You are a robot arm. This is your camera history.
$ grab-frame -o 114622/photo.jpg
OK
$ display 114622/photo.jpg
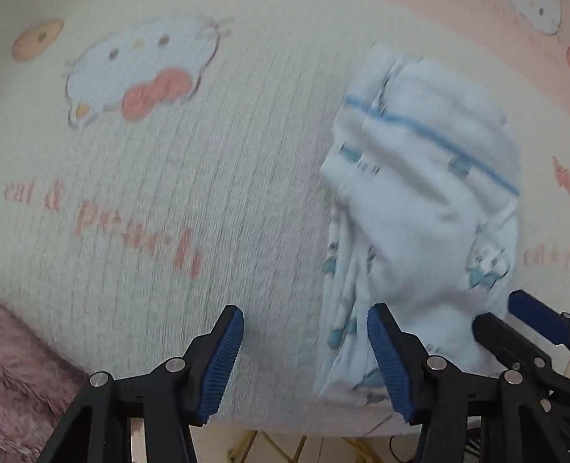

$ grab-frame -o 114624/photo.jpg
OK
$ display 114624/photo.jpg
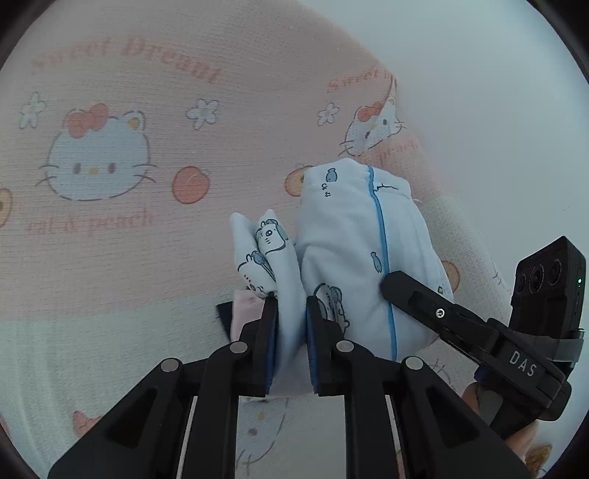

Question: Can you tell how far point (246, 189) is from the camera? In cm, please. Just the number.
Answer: 38.7

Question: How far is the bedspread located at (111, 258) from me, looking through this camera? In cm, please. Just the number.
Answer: 23.5

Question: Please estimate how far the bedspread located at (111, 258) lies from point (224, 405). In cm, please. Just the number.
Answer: 29.2

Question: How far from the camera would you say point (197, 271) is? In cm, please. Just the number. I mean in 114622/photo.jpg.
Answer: 12.6

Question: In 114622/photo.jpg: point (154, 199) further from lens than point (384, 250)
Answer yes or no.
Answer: Yes

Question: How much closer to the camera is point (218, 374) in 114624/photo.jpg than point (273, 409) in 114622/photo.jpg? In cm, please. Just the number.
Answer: 5.8

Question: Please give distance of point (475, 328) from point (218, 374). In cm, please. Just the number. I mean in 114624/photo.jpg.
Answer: 13.1

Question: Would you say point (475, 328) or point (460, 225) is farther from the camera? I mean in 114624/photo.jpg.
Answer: point (460, 225)

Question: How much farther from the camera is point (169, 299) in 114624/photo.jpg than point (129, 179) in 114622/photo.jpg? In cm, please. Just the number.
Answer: 12.9

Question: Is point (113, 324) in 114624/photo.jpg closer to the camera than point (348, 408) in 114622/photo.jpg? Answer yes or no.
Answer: No

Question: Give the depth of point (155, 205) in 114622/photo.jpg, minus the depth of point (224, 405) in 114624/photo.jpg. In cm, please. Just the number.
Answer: 7.7

